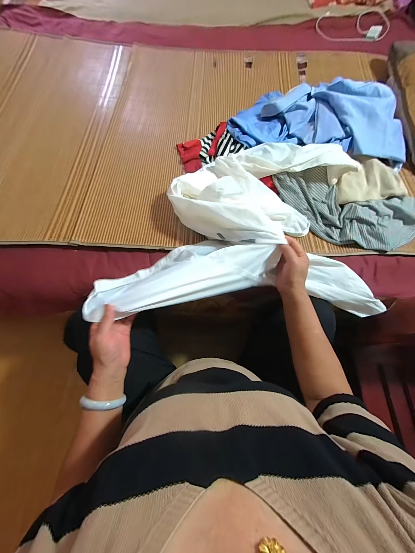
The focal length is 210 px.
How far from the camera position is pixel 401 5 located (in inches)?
40.21

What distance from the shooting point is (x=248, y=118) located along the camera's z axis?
66.1 cm

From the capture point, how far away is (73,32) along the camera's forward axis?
0.864 m

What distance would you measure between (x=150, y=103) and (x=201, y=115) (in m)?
0.192

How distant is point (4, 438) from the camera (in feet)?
2.541

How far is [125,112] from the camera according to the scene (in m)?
0.716

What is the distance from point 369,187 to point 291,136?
268 millimetres

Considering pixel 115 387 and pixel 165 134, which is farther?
pixel 165 134

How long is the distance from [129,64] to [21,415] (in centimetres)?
145.6

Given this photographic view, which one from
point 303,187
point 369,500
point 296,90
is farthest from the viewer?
point 296,90

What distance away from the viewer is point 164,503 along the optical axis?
6.58 inches

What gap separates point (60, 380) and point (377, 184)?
138.8cm

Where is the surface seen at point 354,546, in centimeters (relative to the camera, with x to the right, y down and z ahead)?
(10.6, 19.6, 14.7)

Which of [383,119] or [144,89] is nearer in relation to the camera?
[383,119]

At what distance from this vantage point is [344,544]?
0.147 metres

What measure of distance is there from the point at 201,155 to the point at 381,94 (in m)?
0.538

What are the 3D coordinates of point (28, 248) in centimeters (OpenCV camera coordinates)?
(-42.2, -6.6, 48.2)

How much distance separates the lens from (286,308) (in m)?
0.450

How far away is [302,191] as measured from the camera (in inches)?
22.26

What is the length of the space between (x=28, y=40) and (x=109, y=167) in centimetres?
67.7

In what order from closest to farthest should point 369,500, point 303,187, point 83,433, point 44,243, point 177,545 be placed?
1. point 177,545
2. point 369,500
3. point 83,433
4. point 44,243
5. point 303,187

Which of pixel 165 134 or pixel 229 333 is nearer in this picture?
pixel 165 134

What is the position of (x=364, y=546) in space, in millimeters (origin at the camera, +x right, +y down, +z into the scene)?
(114, 196, 148)
